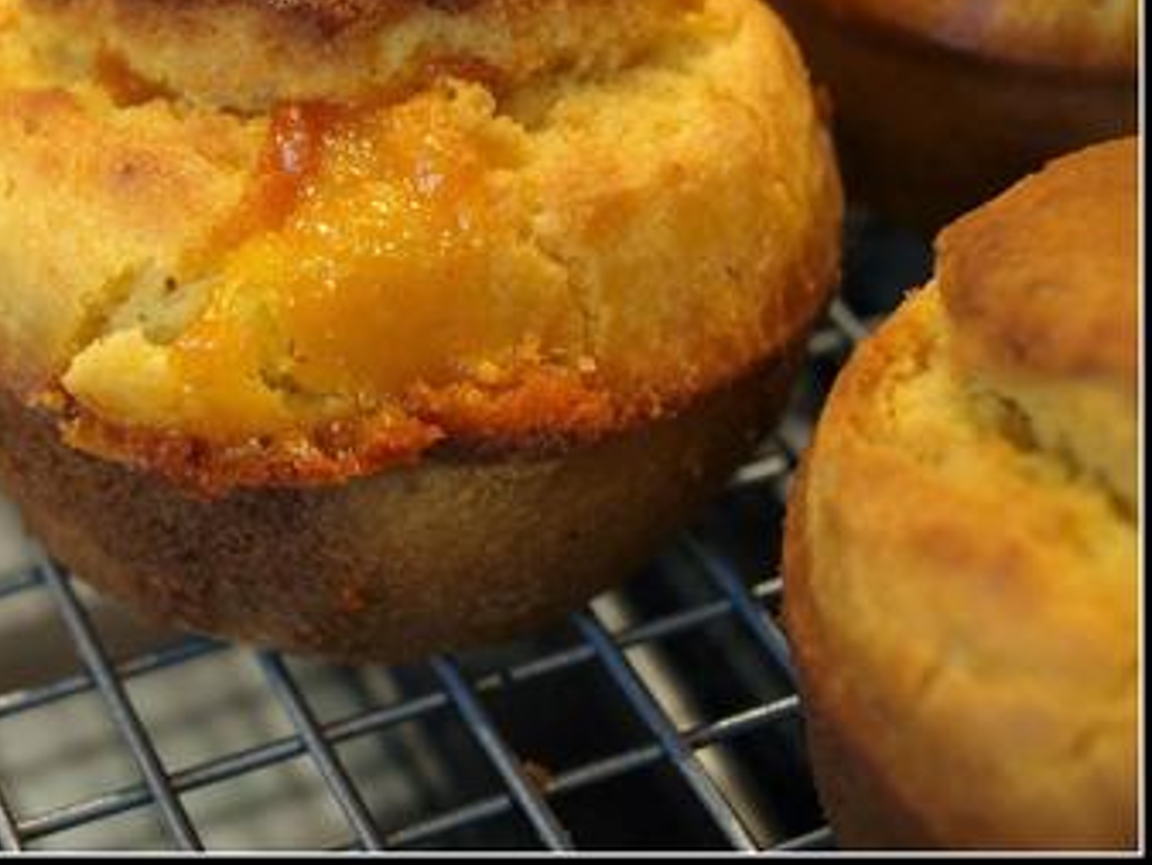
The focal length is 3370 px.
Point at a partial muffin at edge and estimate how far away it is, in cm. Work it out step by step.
Position in the image: (982, 538)
Opposite edges: (941, 846), (1037, 176)
Span in the image = sqrt((1037 - 941)^2 + (846 - 176)^2) = 677 px
True span: about 4.8 cm
Depth = focal length * true span / span in the image = 3370 * 4.8 / 677 = 23.9 cm
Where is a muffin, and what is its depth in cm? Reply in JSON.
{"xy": [360, 241], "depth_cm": 26.5}
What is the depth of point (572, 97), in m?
0.280
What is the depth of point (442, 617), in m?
0.286
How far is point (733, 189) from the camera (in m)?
0.279
